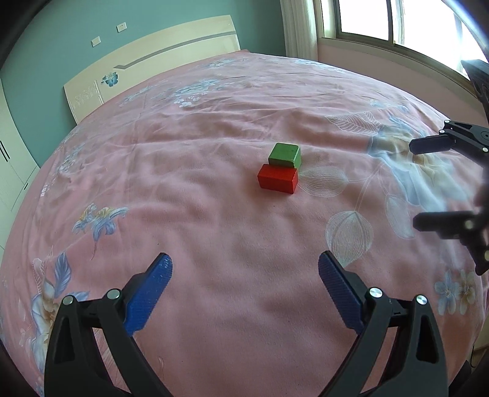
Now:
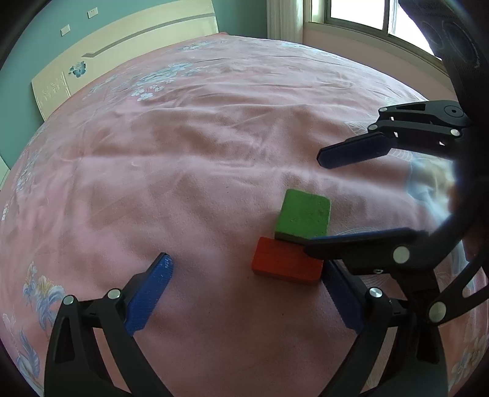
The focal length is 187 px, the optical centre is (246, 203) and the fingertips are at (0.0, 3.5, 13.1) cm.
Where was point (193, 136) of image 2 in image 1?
[226, 127]
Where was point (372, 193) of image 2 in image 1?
[336, 151]
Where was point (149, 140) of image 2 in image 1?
[194, 130]
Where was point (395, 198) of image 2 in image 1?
[354, 154]
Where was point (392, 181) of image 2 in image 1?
[355, 147]
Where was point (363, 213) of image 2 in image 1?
[327, 160]
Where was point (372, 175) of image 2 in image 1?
[339, 144]
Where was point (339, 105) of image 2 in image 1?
[326, 107]
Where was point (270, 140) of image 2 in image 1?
[274, 128]
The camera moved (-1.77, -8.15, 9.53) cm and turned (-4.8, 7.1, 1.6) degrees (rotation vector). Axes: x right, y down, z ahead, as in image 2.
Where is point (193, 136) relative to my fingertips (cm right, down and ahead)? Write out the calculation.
Same point in image 1: (226, 127)
Lens distortion: too large to triangulate
Estimated depth ≈ 18.8 cm
Right of the camera ≈ -5.7 cm
Down from the camera ≈ -7.2 cm
Offset = (right, down, depth) - fingertips = (-5.7, -7.2, 18.8) - (0.0, 3.5, 13.1) = (-5.7, -10.7, 5.7) cm
Between the fingers? no
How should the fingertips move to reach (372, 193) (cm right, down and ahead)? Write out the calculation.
Same point in image 1: (336, 151)
Lens distortion: too large to triangulate
Estimated depth ≈ 13.1 cm
Right of the camera ≈ 10.6 cm
Down from the camera ≈ -0.8 cm
Offset = (right, down, depth) - fingertips = (10.6, -0.8, 13.1) - (0.0, 3.5, 13.1) = (10.6, -4.3, 0.0) cm
Between the fingers? no
